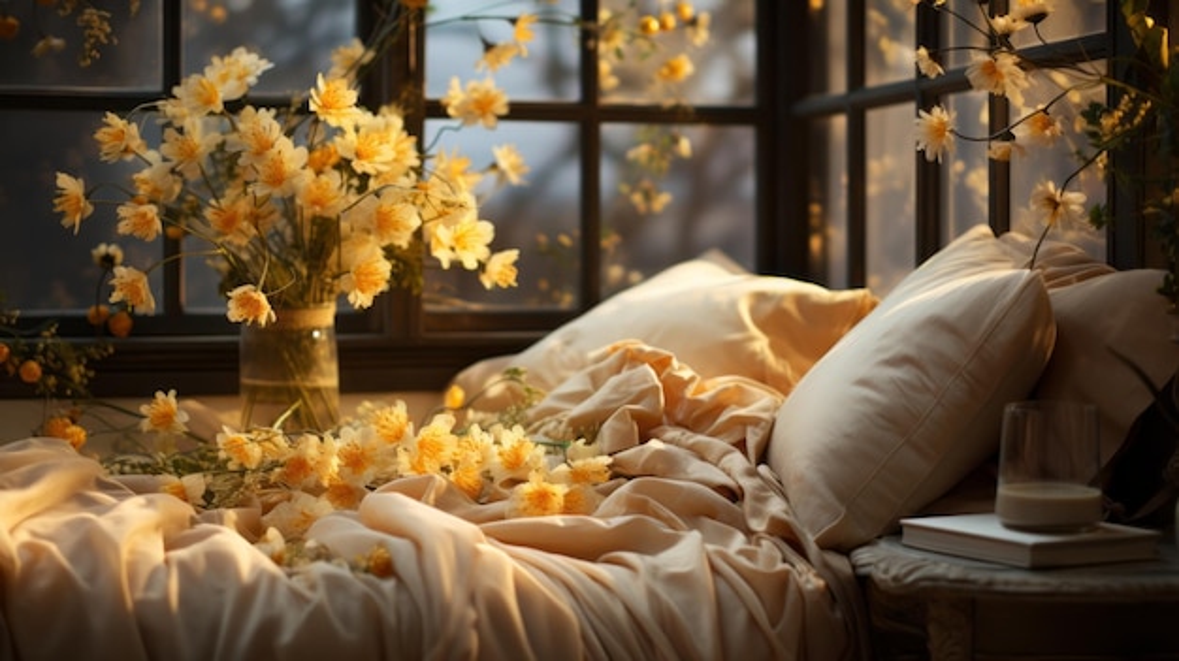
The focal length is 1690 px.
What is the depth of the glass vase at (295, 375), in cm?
324.0
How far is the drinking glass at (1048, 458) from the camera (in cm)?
226.4
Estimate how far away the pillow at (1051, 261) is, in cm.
280.3
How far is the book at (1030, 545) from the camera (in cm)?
226.4
